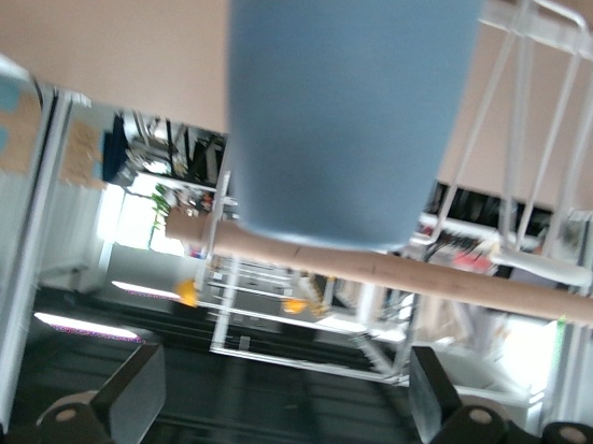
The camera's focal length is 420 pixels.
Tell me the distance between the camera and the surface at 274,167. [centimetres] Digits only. 13
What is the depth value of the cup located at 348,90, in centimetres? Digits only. 12
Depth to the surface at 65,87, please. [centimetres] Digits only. 71
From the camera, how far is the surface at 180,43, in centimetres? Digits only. 42
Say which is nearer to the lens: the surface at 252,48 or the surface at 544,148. surface at 252,48
